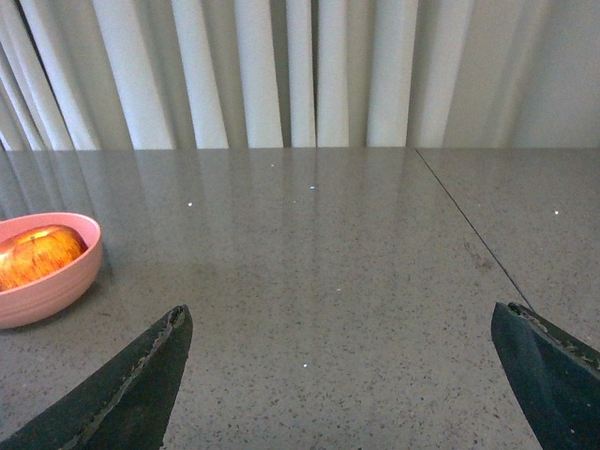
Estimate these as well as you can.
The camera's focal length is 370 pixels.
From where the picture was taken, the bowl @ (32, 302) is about 11.2 inches away.
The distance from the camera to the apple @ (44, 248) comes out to 12.4 inches.
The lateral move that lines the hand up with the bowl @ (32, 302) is 8.5 inches left.
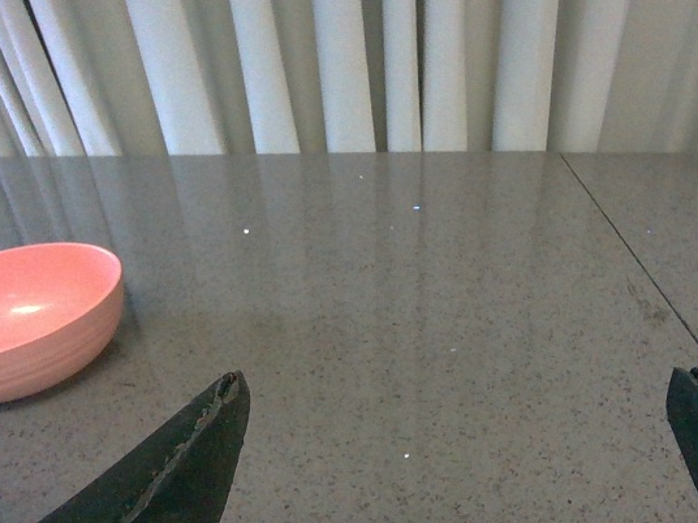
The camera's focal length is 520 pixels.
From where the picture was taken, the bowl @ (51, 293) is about 15.0 inches away.
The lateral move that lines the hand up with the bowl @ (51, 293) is 10.5 inches left.
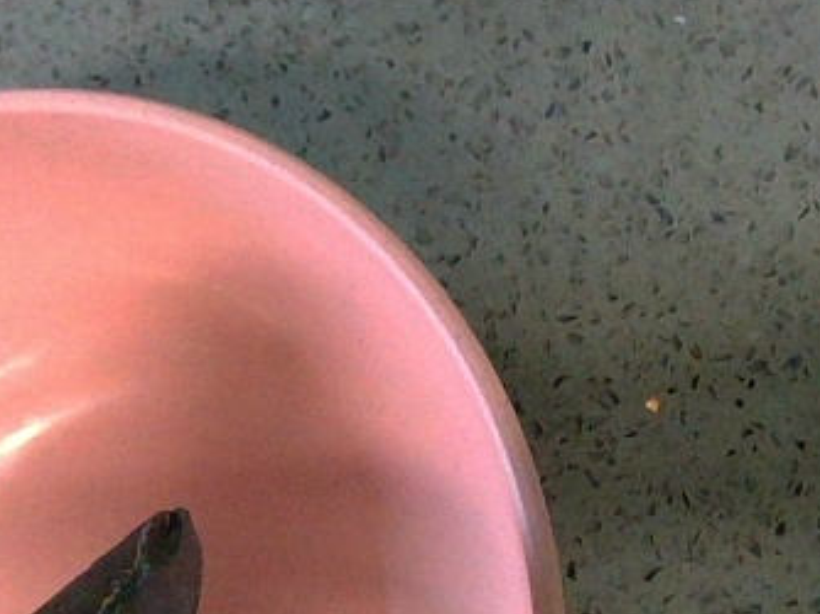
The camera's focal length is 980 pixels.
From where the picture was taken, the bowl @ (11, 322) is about 6.0 inches away.
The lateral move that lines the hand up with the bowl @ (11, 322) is 3.2 inches left.
